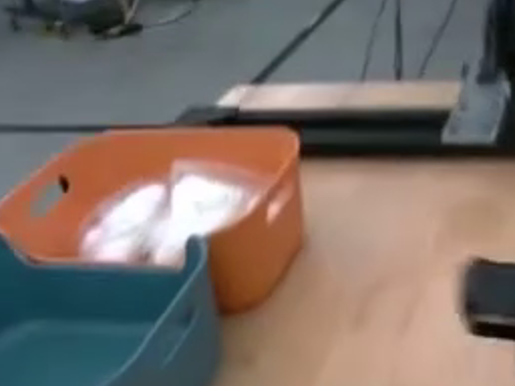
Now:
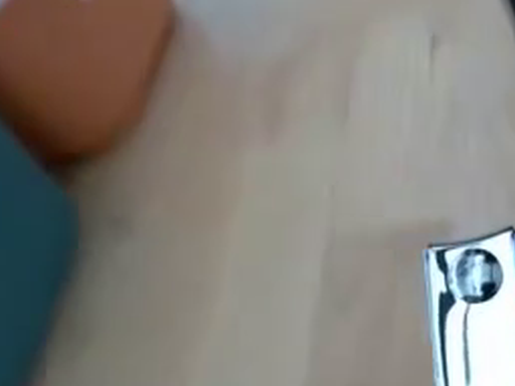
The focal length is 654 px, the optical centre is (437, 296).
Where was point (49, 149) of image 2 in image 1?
[215, 302]
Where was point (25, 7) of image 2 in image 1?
[245, 225]
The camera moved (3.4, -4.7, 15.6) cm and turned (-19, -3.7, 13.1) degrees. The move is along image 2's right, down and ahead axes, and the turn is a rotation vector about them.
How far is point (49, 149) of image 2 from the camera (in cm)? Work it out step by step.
In image 1: (215, 302)
Lens distortion: too large to triangulate
Depth ~ 28.3 cm
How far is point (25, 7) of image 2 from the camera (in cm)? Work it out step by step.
In image 1: (245, 225)
Lens distortion: too large to triangulate
Depth ~ 24.4 cm
